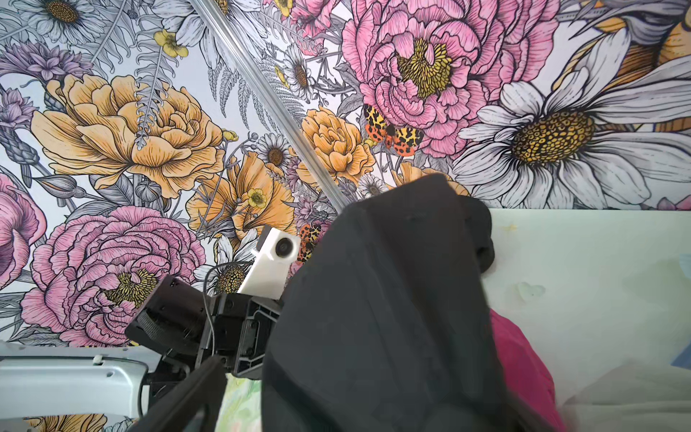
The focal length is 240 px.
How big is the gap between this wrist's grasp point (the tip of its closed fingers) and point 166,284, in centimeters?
26.0

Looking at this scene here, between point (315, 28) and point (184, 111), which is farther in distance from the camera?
point (184, 111)

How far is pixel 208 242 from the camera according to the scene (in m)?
0.664

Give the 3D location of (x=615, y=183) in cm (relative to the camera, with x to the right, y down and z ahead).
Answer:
(42.0, -6.0, 36.5)

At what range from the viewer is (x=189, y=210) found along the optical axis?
2.085ft

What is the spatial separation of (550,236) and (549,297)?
0.364ft

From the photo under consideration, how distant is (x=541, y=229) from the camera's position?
420 millimetres

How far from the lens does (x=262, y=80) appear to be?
0.696 metres

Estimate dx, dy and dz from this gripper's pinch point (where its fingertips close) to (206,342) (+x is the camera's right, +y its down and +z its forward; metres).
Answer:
(-0.124, 0.050, 0.130)

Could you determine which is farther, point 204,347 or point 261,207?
point 261,207

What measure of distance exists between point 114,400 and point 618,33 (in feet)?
2.198

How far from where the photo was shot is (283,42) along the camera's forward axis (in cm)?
56.8

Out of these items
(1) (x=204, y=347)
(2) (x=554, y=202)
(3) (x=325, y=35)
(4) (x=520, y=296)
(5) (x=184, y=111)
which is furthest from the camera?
(5) (x=184, y=111)

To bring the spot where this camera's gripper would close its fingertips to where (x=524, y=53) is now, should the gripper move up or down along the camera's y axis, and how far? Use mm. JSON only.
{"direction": "up", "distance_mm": 271}

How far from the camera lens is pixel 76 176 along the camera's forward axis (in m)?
0.516

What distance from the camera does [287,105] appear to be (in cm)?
71.8

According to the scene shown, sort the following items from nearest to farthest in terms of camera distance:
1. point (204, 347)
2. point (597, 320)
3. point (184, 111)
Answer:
point (204, 347) < point (597, 320) < point (184, 111)

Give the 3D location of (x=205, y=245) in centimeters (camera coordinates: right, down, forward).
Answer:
(-36.6, 5.1, 66.2)

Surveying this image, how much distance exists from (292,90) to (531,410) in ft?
2.420

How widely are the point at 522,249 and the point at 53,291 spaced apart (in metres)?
0.923

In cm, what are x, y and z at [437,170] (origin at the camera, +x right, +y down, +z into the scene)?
(22.0, -11.5, 54.2)

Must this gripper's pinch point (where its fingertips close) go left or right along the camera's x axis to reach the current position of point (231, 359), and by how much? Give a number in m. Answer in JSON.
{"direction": "left", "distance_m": 0.101}

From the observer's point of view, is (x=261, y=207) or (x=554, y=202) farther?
(x=261, y=207)

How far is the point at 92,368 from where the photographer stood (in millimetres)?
264

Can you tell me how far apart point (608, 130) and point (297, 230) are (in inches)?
28.24

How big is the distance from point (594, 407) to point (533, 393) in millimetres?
44

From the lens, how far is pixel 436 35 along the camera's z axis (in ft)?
1.233
